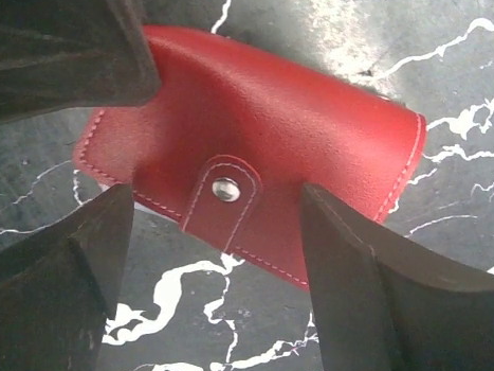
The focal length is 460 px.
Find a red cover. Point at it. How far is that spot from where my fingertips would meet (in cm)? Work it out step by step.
Where the fingertips would meet: at (215, 193), depth ≈ 14.9 cm
Red cover: at (252, 121), depth ≈ 14.7 cm
Ahead = object depth − fingertip depth = 14.7 − 14.9 = -0.2 cm
Right of the fingertips ≈ 1.2 cm
Down from the fingertips ≈ -2.3 cm
Distance = √(ahead² + right² + down²) = √((-0.2)² + 1.2² + (-2.3)²) = 2.6 cm
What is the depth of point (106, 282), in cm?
11.9
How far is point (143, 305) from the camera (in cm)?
20.4
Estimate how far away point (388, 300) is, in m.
0.074
